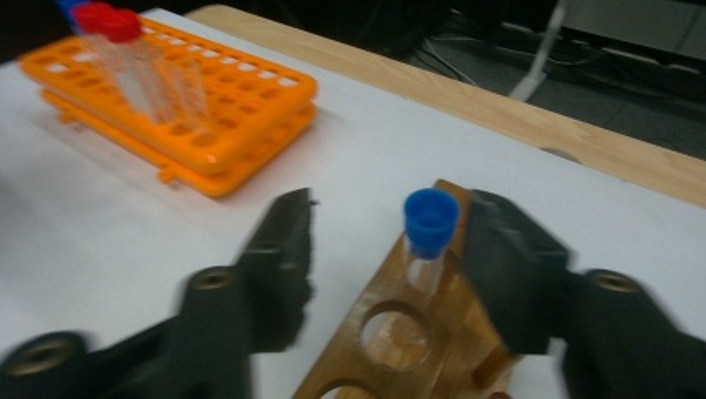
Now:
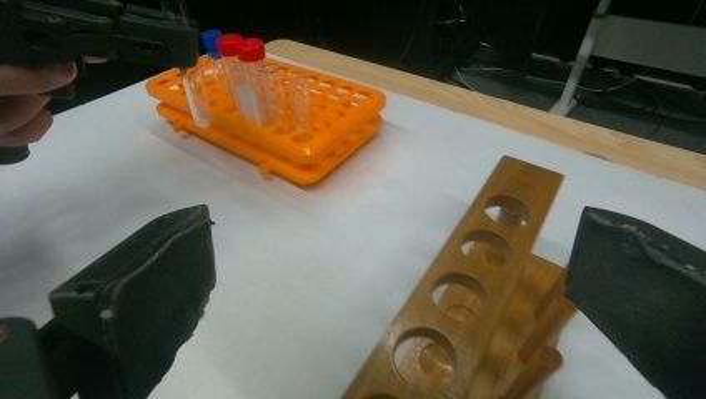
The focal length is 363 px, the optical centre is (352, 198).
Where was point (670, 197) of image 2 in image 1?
[635, 205]
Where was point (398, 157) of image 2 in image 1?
[334, 156]
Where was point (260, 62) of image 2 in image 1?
[138, 44]
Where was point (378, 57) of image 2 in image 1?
[343, 24]
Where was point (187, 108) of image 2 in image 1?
[71, 97]
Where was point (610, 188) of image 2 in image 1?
[571, 195]
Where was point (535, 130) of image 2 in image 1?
[494, 120]
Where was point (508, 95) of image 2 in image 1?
[478, 67]
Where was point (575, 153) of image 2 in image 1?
[535, 151]
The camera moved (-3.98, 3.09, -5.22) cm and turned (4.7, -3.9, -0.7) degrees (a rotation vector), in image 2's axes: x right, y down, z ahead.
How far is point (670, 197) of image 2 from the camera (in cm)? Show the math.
Same point in image 1: (635, 205)
Lens distortion: small
Corrected for the turn = (635, 205) rotated by (-4.7, 3.9, 0.7) degrees = (678, 240)
Disparity in y = 240 - 197 = 43 px
Pixels from centre = 240 - 198 = 42 px
Depth = (focal length * move down - pixels from centre * move ahead) / disparity = (363 * 3.09 - 42 * (-5.22)) / 43 = (1121.67 - (-219.24)) / 43 = 1340.91 / 43 = 31.2 cm
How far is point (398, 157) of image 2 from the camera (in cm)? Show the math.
Same point in image 1: (334, 156)
Lens distortion: small
Corrected for the turn = (334, 156) rotated by (-4.7, 3.9, 0.7) degrees = (359, 186)
Disparity in x = 359 - 398 = -39 px
Pixels from centre = 359 - 352 = 7 px
Depth = (focal length * move right - pixels from centre * move ahead) / disparity = (363 * (-3.98) - 7 * (-5.22)) / (-39) = (-1444.74 - (-36.54)) / (-39) = -1408.2 / (-39) = 36.1 cm
